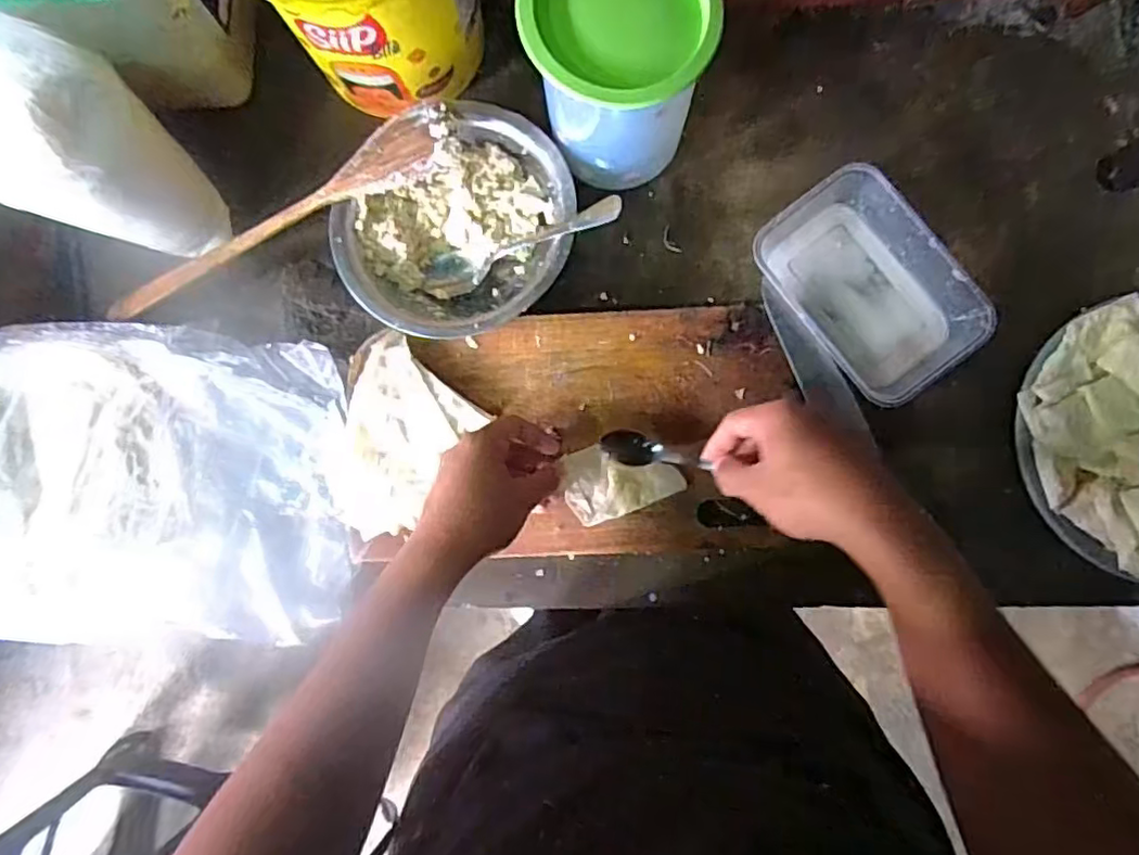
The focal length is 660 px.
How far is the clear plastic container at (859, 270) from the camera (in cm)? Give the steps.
Edges: (796, 199), (944, 373)
True span ≈ 18.0 cm
Span in the image = √((944 − 796)² + (373 − 199)²) = 228 px
Depth = focal length × true span / span in the image = 660 × 18.0 / 228 = 52.1 cm
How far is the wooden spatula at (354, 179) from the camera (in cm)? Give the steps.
Edges: (120, 320), (443, 105)
True span ≈ 30.8 cm
Span in the image = √((443 − 120)² + (320 − 105)²) = 388 px
Depth = focal length × true span / span in the image = 660 × 30.8 / 388 = 52.4 cm
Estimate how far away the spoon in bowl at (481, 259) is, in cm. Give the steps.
Edges: (424, 283), (620, 213)
True span ≈ 16.5 cm
Span in the image = √((620 − 424)² + (283 − 213)²) = 208 px
Depth = focal length × true span / span in the image = 660 × 16.5 / 208 = 52.4 cm
